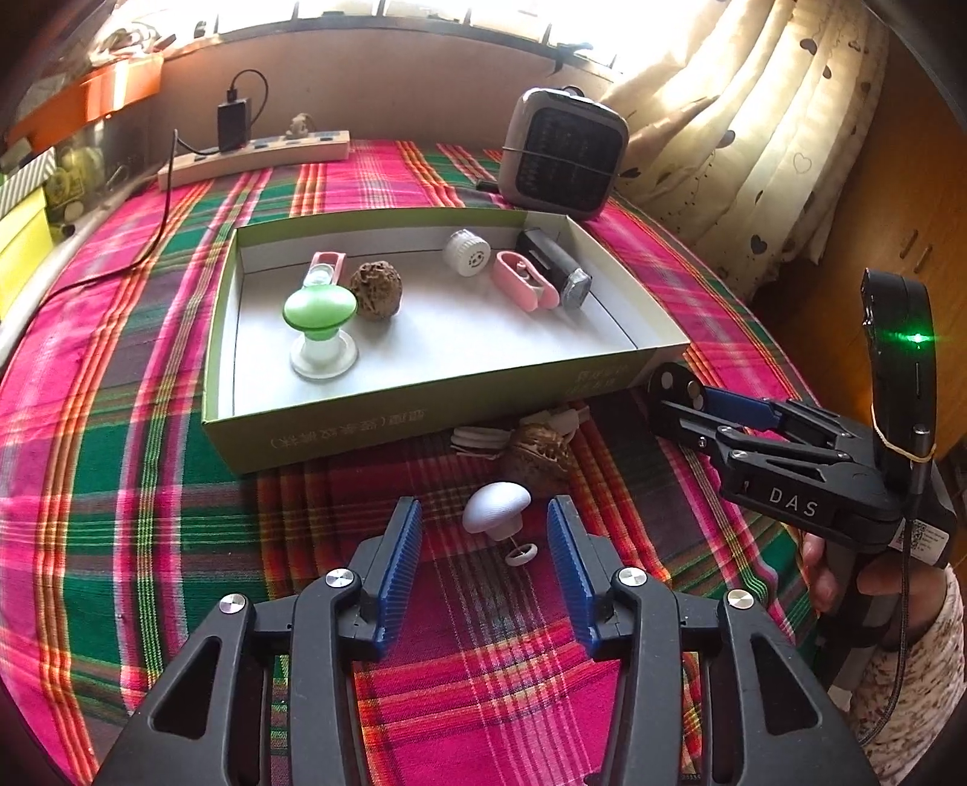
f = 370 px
Is the strip of image to the left of the shallow green-sided cardboard box at (303, 429) wider than the strip to its right? -> No
To remove the part of the shallow green-sided cardboard box at (303, 429) from the shot by discarding one half, right or left, which half goes? -> Left
